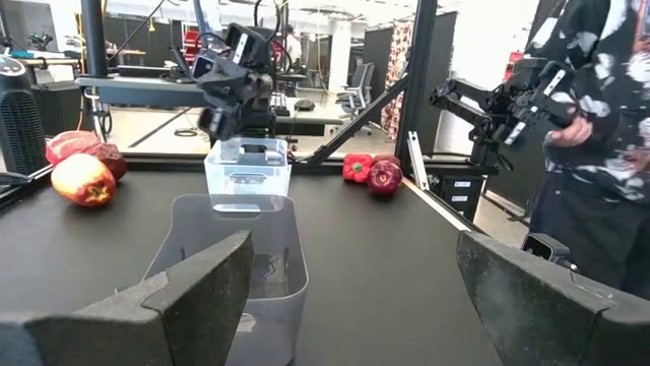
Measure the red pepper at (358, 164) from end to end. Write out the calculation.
Physical size ≈ 6.3 cm
Edge pixels: (358, 154), (358, 182)
Apparent size = 182 − 154 = 28 px
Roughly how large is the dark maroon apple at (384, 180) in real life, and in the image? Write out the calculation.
Physical size ≈ 6.9 cm
Edge pixels: (384, 161), (384, 194)
Apparent size = 194 − 161 = 33 px
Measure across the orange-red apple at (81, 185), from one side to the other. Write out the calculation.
Physical size ≈ 7.5 cm
Edge pixels: (74, 202), (95, 158)
Apparent size = √((95 − 74)² + (202 − 158)²) = 49 px
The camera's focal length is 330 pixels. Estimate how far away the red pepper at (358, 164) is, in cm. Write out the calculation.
Depth = focal length × physical size / apparent size = 330 × 6.3 / 28 = 74.2 cm
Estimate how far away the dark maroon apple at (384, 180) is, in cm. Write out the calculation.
Depth = focal length × physical size / apparent size = 330 × 6.9 / 33 = 69.0 cm
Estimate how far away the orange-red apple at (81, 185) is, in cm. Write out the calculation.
Depth = focal length × physical size / apparent size = 330 × 7.5 / 49 = 50.5 cm
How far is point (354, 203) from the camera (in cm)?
62.4
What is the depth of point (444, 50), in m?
3.396
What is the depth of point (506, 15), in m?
2.909
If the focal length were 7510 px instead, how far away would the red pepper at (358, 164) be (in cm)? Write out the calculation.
Depth = focal length × physical size / apparent size = 7510 × 6.3 / 28 = 1689.8 cm
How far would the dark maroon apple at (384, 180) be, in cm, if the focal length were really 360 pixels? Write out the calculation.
Depth = focal length × physical size / apparent size = 360 × 6.9 / 33 = 75.3 cm
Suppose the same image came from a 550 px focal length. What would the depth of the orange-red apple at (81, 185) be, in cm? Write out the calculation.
Depth = focal length × physical size / apparent size = 550 × 7.5 / 49 = 84.2 cm
